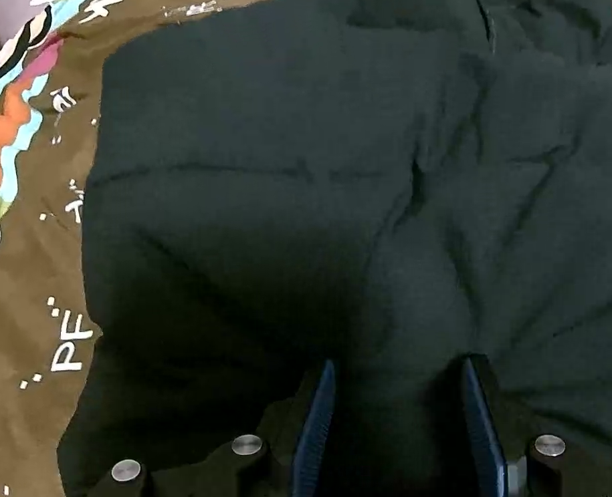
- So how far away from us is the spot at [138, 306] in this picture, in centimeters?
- About 12.9 centimeters from the camera.
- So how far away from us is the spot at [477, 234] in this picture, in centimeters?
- About 12.2 centimeters from the camera.
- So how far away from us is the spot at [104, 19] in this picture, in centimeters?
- About 46.3 centimeters from the camera.
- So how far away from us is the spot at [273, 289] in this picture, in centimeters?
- About 12.4 centimeters from the camera.
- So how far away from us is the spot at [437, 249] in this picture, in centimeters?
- About 12.3 centimeters from the camera.
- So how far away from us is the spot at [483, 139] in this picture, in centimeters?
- About 13.7 centimeters from the camera.
